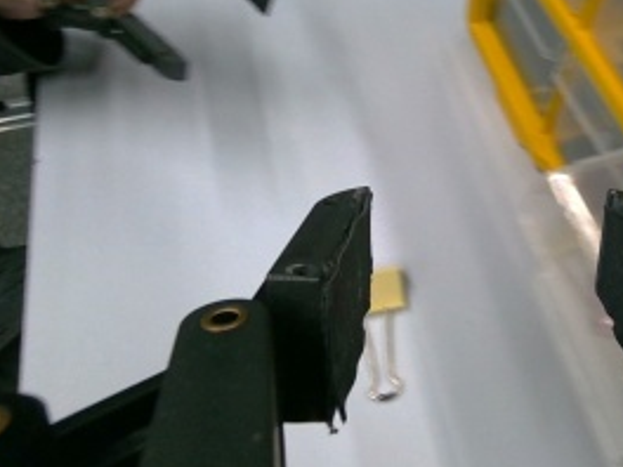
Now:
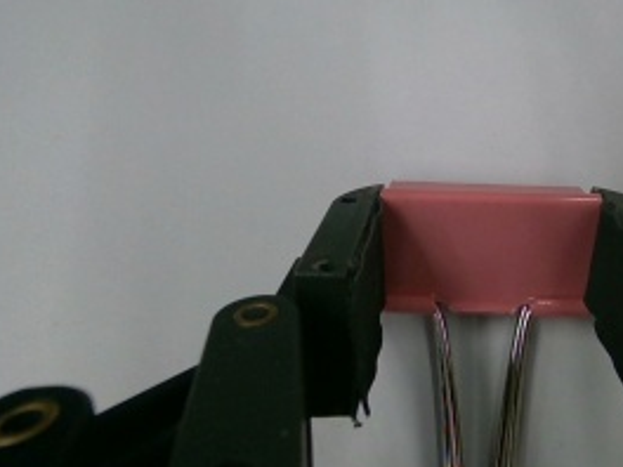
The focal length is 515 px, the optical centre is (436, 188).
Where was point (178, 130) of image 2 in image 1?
[150, 282]
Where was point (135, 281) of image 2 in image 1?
[138, 342]
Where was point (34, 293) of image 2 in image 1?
[96, 354]
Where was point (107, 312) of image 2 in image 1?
[127, 355]
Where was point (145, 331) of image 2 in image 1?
[144, 359]
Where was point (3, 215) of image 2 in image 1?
[78, 327]
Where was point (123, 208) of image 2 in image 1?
[130, 316]
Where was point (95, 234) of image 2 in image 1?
[119, 327]
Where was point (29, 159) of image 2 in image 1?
[87, 303]
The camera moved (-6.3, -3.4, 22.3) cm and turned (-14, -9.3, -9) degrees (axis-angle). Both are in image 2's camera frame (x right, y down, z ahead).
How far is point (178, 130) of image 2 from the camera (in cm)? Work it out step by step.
Same point in image 1: (150, 282)
Lens distortion: small
Corrected for the turn = (150, 282) rotated by (14, 9.3, 9) degrees = (251, 117)
Disparity in x = 251 − 178 = 73 px
Pixels from centre = 251 − 436 = -185 px
Depth = (focal length × move right − pixels from centre × move ahead) ÷ disparity = (515 × (-6.3) − (-185) × 22.3) ÷ 73 = (-3244.5 − (-4125.5)) ÷ 73 = 881 ÷ 73 = 12.1 cm
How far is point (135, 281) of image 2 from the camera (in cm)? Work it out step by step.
Same point in image 1: (138, 342)
Lens distortion: small
Corrected for the turn = (138, 342) rotated by (14, 9.3, 9) degrees = (239, 169)
Disparity in y = 169 − 281 = -112 px
Pixels from centre = 169 − 188 = -19 px
Depth = (focal length × move down − pixels from centre × move ahead) ÷ disparity = (515 × (-3.4) − (-19) × 22.3) ÷ (-112) = (-1751 − (-423.7)) ÷ (-112) = -1327.3 ÷ (-112) = 11.9 cm
